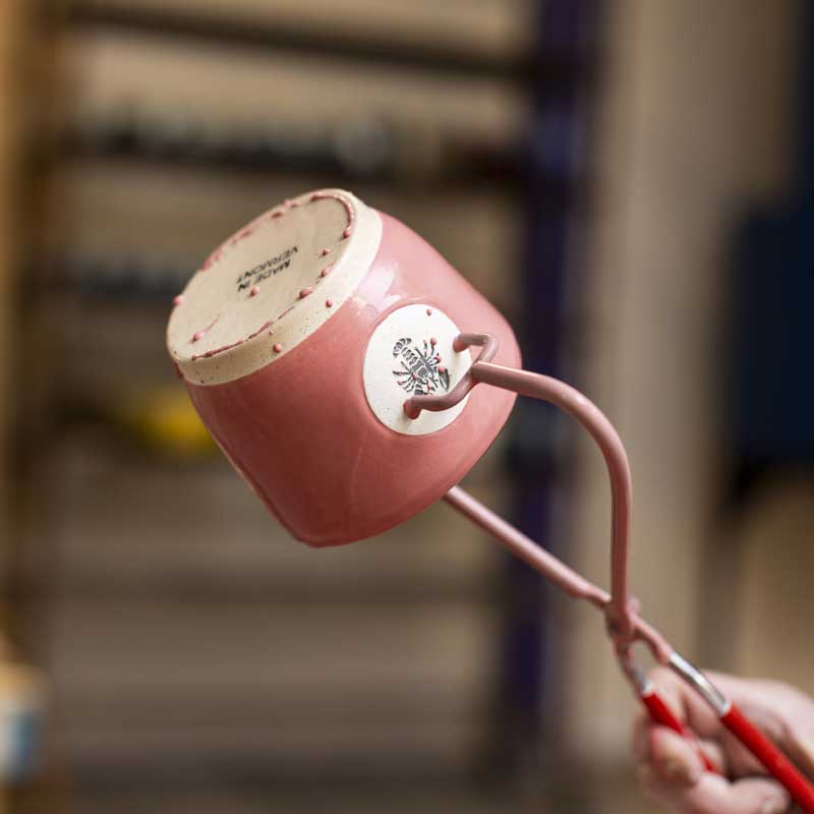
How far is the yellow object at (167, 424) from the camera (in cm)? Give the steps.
Opposite edges: (150, 388), (187, 455)
True size ≈ 15.6 cm
Size in pixels = √((187 - 150)² + (455 - 388)²) = 77 px
Focal length ≈ 1130 px
Depth = focal length · true size / size in pixels = 1130 · 15.6 / 77 = 228.9 cm
